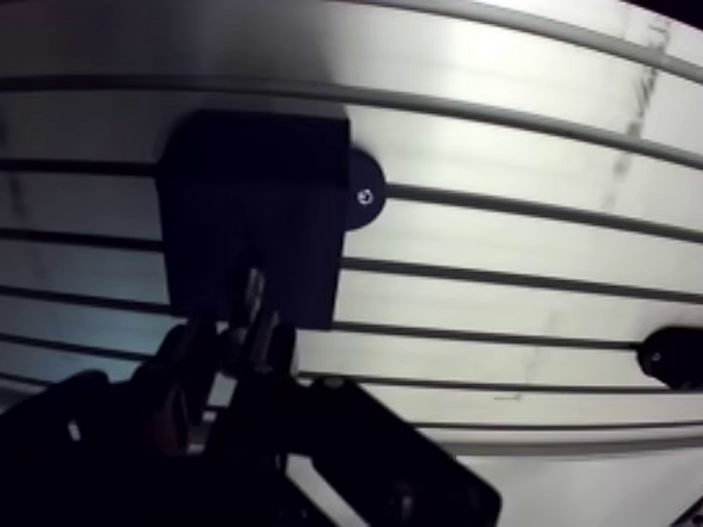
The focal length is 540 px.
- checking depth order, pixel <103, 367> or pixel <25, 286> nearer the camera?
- Pixel <25, 286>
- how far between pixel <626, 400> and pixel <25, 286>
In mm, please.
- 468mm
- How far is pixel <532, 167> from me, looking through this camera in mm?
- 269mm
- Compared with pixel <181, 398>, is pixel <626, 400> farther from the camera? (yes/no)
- Yes
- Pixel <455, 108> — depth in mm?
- 256mm
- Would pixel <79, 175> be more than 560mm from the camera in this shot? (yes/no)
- No
